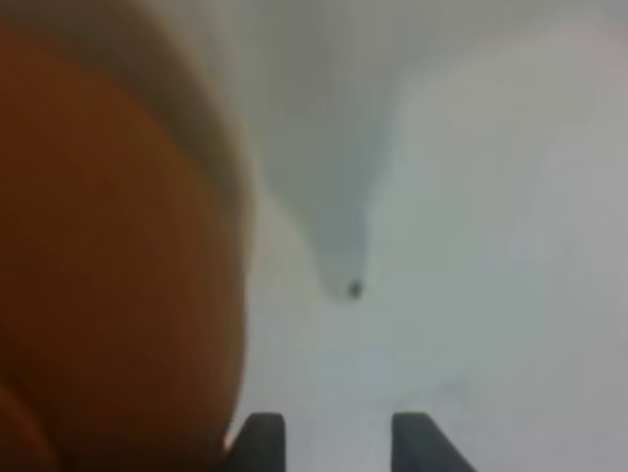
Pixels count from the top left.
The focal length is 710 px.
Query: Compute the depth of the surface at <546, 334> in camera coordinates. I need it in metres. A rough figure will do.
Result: 0.17 metres
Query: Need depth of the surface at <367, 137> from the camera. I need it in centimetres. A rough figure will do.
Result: 13 centimetres
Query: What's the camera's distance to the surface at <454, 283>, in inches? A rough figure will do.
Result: 6 inches
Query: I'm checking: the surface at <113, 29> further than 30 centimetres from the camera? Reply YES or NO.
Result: NO
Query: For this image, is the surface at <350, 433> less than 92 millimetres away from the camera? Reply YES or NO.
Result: NO
